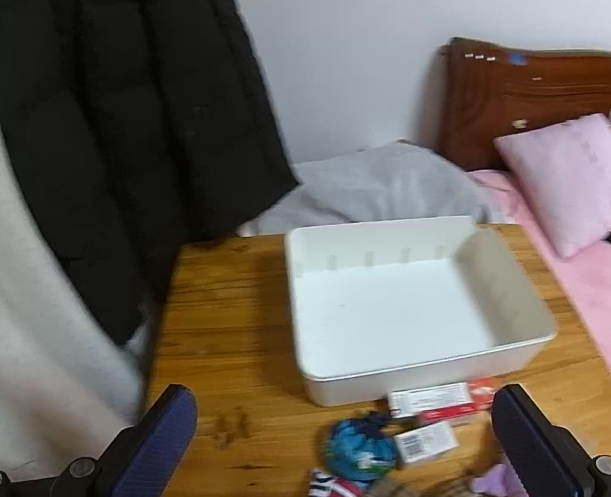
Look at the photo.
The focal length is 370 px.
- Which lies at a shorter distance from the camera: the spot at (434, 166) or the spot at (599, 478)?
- Should be the spot at (599, 478).
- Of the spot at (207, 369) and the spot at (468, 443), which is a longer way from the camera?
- the spot at (207, 369)
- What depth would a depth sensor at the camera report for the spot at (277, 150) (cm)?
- That's 58.3 centimetres.
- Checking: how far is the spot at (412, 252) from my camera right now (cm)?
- It's 54.4 centimetres away.
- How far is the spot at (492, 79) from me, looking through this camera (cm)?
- 79.6 centimetres.
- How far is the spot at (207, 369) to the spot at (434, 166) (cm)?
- roughly 60.5 centimetres
